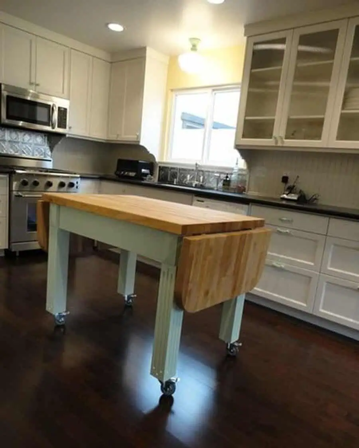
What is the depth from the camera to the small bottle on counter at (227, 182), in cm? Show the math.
Opposite edges: (227, 173), (226, 189)
Real size parallel to the image plane ≈ 18.2 cm
Size in pixels = sqrt((227 - 226)^2 + (189 - 173)^2) = 16 px
Focal length ≈ 340 px
Distance from the camera = focal length * real size / size in pixels = 340 * 18.2 / 16 = 386.8 cm
